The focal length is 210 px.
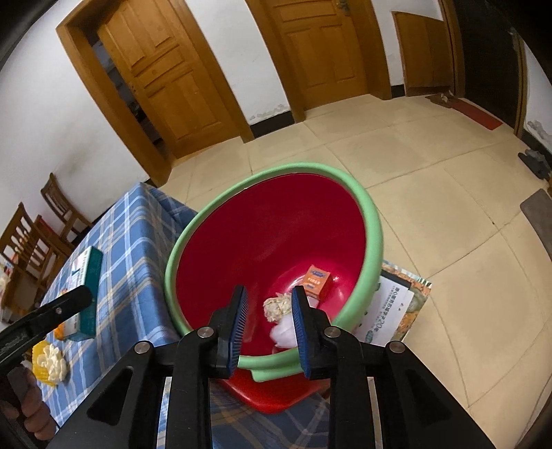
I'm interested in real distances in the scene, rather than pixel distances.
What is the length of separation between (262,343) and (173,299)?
213 mm

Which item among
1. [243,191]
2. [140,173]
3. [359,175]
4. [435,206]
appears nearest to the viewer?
[243,191]

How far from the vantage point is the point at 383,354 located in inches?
2.59

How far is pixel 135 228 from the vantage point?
0.28 m

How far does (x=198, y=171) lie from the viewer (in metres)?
1.58

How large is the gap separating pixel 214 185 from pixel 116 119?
1031 millimetres

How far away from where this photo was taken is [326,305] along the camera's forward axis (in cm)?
37.7

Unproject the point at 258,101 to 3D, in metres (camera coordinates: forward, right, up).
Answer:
(1.359, -0.098, 1.010)

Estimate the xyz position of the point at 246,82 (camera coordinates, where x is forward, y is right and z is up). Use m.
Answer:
(1.233, -0.175, 1.101)

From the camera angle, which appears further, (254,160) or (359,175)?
(254,160)

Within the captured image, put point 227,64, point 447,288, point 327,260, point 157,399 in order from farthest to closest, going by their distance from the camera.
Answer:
point 227,64, point 447,288, point 327,260, point 157,399

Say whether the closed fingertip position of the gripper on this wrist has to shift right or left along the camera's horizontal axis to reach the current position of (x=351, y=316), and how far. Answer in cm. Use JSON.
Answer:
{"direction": "right", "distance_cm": 5.7}

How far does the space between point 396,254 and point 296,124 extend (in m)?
1.31

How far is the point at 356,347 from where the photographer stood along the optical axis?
6.5 centimetres

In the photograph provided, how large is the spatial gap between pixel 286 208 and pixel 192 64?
5.537ft

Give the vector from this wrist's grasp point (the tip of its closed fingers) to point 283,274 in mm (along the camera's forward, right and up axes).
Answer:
(291, 24, -38)

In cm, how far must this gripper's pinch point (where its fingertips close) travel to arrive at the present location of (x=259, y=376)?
8.6

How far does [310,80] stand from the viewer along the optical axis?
4.742ft

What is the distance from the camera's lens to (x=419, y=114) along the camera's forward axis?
1148mm

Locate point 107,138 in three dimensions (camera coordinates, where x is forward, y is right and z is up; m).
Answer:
(1.241, -1.361, 0.814)

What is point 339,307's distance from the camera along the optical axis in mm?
365

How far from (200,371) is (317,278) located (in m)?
0.34

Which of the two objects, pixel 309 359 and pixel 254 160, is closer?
pixel 309 359

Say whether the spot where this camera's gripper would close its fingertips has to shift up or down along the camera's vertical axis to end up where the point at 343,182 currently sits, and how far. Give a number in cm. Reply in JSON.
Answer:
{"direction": "up", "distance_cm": 9.1}

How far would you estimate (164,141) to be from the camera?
1782mm

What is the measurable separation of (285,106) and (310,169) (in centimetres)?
150.3

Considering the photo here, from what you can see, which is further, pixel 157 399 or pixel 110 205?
pixel 110 205
